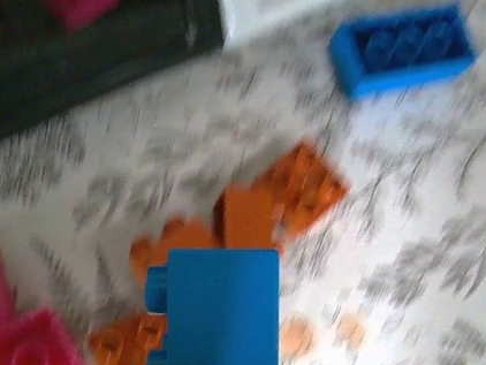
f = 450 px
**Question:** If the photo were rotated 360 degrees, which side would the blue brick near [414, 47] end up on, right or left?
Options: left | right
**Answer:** right

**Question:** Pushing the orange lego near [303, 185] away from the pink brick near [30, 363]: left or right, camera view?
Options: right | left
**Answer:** right

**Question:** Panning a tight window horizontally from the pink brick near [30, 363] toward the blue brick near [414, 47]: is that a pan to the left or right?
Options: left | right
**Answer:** right

